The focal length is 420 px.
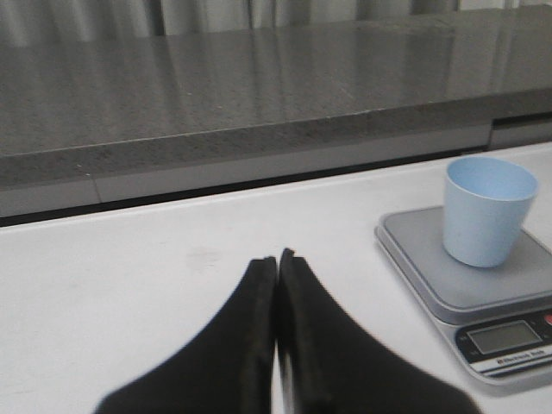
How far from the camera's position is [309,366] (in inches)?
2.68

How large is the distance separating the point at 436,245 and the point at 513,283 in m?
0.074

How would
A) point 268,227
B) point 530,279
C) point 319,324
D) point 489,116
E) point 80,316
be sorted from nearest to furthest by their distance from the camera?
1. point 319,324
2. point 530,279
3. point 80,316
4. point 268,227
5. point 489,116

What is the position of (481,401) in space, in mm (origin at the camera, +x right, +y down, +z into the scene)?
(156, 162, 324)

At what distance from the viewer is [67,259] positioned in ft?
1.582

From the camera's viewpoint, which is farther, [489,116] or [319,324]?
[489,116]

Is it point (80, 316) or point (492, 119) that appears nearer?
point (80, 316)

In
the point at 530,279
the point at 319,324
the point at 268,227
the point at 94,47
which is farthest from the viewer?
the point at 94,47

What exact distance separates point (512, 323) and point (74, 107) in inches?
24.07

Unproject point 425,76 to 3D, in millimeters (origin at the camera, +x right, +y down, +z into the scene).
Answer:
(245, -183, 699)

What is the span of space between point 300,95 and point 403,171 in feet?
0.627

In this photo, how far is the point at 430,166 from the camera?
2.095 ft

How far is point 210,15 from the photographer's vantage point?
1.074 m

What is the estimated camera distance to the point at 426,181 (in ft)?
1.975

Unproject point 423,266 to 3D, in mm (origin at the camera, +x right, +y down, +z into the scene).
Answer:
(139, 74, 402)

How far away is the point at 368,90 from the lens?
25.36 inches

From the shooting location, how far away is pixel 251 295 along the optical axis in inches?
3.80

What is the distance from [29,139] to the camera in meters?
0.537

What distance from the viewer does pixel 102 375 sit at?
0.353 meters

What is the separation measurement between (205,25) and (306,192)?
69.6 centimetres

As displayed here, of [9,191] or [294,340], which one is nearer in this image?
[294,340]

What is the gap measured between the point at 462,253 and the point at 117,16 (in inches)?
38.63

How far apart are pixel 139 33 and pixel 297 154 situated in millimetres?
674
